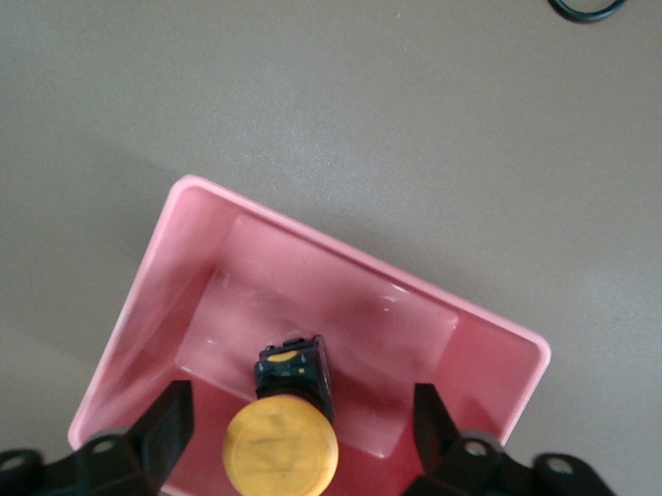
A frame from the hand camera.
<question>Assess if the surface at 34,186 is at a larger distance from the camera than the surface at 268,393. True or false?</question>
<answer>true</answer>
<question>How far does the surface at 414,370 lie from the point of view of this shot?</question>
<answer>21.0 centimeters</answer>
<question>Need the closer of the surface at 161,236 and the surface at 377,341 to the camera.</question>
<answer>the surface at 161,236</answer>
